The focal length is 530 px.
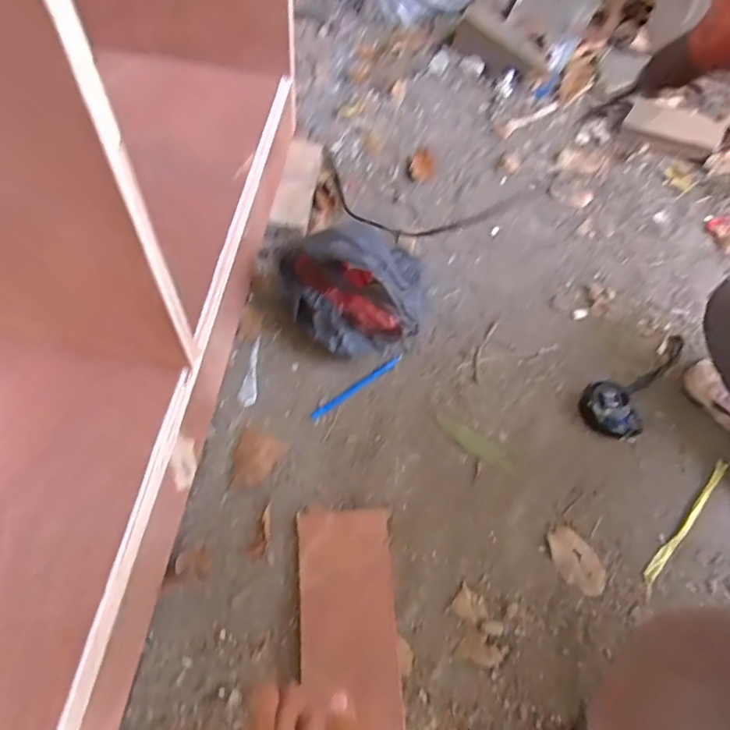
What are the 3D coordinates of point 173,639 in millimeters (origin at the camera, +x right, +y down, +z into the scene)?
(-192, 275, 535)

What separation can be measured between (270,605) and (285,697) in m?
0.12

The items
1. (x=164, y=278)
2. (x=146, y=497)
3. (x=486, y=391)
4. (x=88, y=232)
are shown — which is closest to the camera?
(x=88, y=232)

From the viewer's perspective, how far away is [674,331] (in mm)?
750

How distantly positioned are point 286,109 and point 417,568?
0.72m

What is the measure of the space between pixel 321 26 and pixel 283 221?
568mm

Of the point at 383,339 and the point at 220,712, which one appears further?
the point at 383,339

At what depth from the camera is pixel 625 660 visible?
0.21 meters

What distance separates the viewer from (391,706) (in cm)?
50.2

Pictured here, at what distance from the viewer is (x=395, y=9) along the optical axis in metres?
1.08

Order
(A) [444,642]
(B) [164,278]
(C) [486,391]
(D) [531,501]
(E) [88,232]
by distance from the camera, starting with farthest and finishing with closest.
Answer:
(C) [486,391] → (D) [531,501] → (A) [444,642] → (B) [164,278] → (E) [88,232]

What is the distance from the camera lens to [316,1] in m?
1.10

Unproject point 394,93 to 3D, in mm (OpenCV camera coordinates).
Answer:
(56, -518, 1018)

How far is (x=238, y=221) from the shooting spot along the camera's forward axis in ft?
2.15

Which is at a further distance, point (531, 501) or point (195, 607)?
point (531, 501)

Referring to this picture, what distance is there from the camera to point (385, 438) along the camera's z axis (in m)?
0.64

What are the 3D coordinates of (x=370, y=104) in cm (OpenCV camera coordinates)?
(1.1, -48.0, 98.6)

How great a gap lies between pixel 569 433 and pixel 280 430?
358 millimetres

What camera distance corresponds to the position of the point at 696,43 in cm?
33.8

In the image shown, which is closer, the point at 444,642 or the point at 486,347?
the point at 444,642

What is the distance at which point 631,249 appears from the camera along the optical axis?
831 millimetres

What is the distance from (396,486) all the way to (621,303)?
1.443 ft

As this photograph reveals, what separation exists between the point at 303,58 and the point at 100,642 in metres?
1.03
